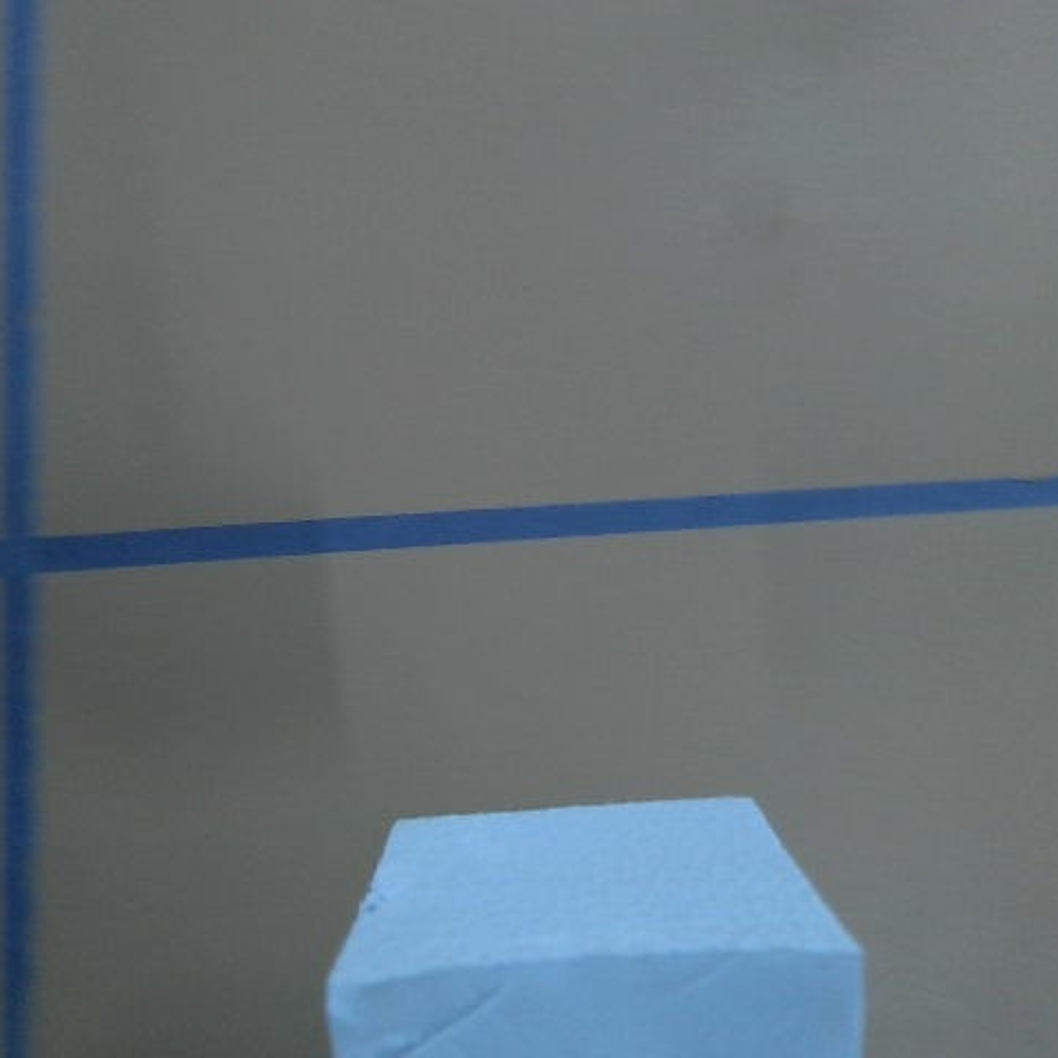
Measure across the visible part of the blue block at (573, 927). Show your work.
Physical size ≈ 6.1 cm
Endpoints: (353, 927), (840, 927)
Size in the image = 840 - 353 = 487 px
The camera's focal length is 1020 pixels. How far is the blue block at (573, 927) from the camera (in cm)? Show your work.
Distance = focal length · physical size / size in the image = 1020 · 6.1 / 487 = 12.8 cm
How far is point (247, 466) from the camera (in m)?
0.293
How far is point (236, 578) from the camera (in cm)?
29.0
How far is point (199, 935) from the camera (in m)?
0.283
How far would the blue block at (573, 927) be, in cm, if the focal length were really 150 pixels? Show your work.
Distance = focal length · physical size / size in the image = 150 · 6.1 / 487 = 1.9 cm
